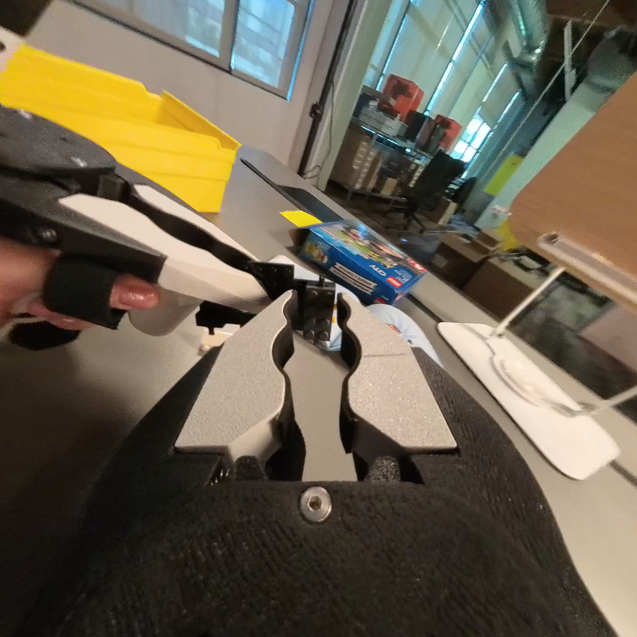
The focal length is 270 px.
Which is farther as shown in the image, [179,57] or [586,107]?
[586,107]

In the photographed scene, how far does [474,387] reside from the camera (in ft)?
1.075

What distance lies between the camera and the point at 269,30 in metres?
2.540

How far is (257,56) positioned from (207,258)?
358.2cm

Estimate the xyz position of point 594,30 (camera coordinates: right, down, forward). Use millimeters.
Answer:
(3815, -3990, 3701)

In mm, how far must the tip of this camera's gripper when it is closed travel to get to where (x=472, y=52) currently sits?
6566

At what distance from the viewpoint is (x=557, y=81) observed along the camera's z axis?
14.515ft

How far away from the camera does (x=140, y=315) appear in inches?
5.61

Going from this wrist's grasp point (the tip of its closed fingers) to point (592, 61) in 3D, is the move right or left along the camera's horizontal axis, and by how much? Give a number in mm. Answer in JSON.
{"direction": "right", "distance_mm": 4161}

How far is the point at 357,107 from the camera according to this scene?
3.228 m

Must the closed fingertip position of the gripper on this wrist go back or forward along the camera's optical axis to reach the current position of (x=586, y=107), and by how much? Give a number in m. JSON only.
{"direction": "forward", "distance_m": 4.331}

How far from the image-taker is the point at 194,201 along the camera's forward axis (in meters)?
0.373

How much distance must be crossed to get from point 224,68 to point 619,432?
350.3 cm

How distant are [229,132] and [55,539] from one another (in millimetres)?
3468

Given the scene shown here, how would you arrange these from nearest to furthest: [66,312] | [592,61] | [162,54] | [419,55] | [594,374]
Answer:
[66,312]
[162,54]
[594,374]
[419,55]
[592,61]

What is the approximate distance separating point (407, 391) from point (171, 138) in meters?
0.366

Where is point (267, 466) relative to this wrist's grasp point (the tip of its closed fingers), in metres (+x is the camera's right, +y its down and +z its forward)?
(-0.033, 0.109, 0.020)

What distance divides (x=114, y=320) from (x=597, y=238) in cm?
44.8

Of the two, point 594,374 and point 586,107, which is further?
point 586,107

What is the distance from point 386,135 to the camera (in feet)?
10.778

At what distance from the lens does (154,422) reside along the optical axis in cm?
7.0

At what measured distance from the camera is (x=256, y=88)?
2709mm

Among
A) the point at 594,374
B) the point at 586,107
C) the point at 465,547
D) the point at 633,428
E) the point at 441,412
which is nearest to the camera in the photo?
the point at 465,547

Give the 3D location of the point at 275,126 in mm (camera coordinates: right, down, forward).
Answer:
(-494, -2212, 3074)

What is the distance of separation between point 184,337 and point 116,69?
297.1 centimetres

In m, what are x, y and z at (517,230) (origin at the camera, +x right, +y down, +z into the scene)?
(0.255, -0.113, 0.344)

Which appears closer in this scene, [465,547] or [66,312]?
[465,547]
